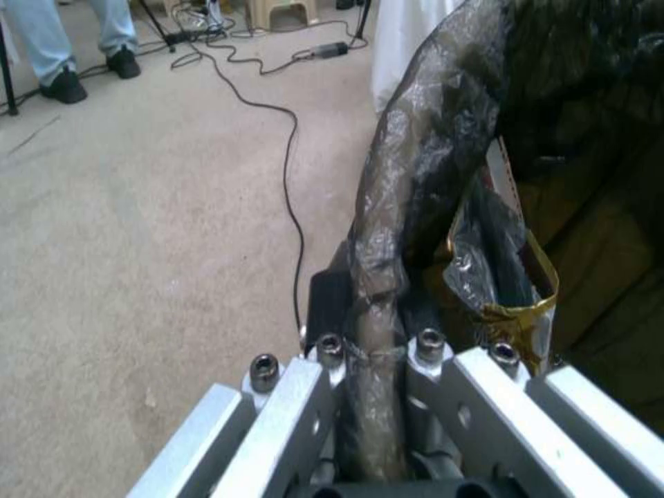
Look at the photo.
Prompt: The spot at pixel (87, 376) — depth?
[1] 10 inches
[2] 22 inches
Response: 2

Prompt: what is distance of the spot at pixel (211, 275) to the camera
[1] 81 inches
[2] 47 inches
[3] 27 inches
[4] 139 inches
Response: 3

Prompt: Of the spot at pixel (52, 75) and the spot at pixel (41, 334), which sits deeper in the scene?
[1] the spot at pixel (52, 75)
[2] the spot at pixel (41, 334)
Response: 1

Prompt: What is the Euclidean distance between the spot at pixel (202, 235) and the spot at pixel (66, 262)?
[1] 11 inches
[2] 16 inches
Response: 1

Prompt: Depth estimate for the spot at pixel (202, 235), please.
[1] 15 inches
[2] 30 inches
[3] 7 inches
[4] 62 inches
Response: 2

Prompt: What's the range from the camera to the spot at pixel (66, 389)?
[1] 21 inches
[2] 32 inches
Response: 1

